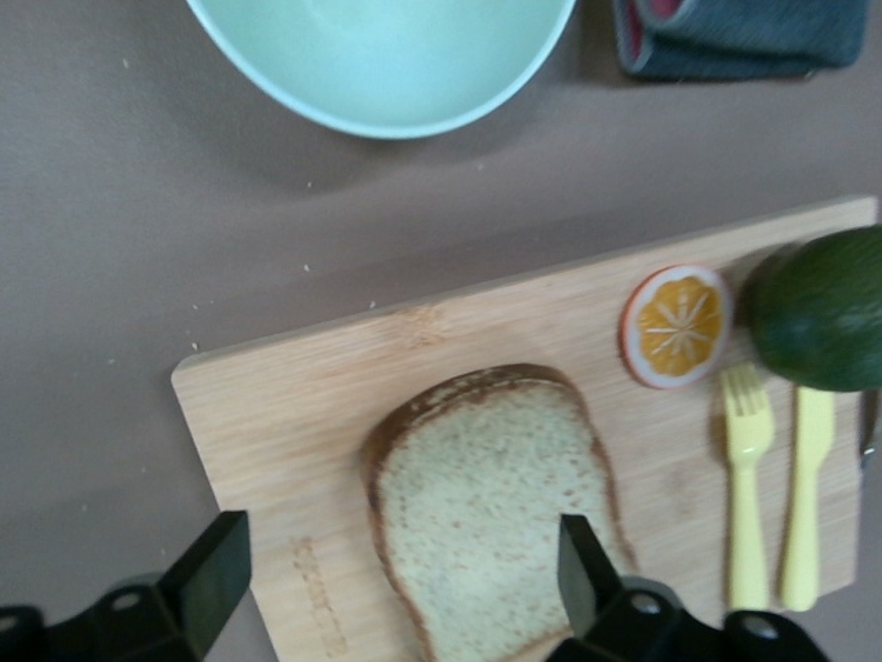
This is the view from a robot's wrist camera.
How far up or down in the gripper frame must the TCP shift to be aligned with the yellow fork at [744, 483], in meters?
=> Down 0.032 metres.
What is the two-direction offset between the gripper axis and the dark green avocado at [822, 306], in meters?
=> Right 0.160 metres, up 0.065 metres.
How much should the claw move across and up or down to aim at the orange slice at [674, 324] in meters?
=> Right 0.117 metres, up 0.054 metres.
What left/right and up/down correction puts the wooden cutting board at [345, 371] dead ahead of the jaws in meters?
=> Left 0.029 metres, up 0.038 metres.
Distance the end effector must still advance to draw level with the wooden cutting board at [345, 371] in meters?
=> 0.059 metres.
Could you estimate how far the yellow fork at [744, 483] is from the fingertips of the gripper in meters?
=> 0.204 metres.
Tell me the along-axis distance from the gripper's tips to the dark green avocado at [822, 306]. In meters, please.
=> 0.050 metres.
